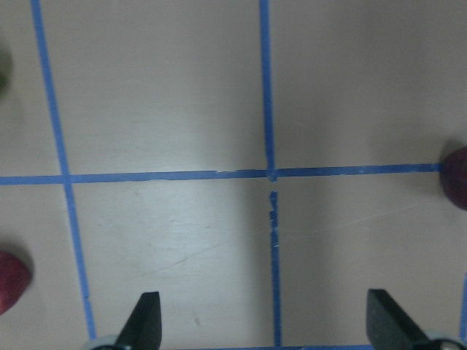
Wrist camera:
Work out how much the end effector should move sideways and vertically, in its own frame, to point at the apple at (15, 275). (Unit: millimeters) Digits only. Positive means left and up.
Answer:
271, -84
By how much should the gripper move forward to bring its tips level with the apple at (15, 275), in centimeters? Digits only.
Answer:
22.4
